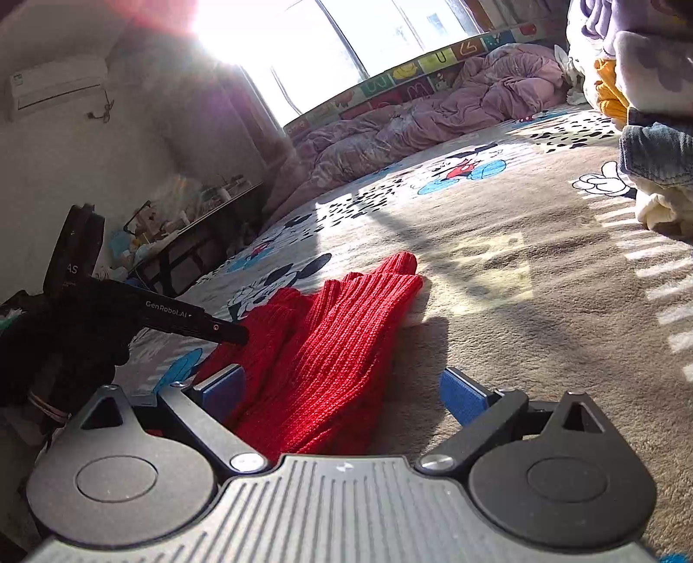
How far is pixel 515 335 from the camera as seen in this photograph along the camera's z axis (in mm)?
181

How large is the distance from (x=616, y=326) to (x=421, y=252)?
237mm

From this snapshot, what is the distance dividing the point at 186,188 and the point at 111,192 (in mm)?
649

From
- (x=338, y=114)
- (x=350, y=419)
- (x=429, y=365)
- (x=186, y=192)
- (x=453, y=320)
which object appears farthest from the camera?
(x=186, y=192)

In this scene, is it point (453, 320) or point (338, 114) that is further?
point (338, 114)

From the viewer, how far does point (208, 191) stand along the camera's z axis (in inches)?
82.29

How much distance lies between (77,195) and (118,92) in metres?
1.020

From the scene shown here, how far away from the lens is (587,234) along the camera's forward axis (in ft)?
0.717

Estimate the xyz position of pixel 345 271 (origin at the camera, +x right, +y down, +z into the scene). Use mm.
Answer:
(4, -27, 413)

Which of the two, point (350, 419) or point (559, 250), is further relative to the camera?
point (559, 250)

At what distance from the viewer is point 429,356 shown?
210mm

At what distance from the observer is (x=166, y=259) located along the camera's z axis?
4.453 feet

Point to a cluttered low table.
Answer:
(190, 234)

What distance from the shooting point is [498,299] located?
0.222 m

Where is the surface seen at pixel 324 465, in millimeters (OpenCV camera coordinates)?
(-3, 33, 55)

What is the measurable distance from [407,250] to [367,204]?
40.6 centimetres

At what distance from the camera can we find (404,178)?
823 mm

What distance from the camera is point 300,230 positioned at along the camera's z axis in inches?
34.65
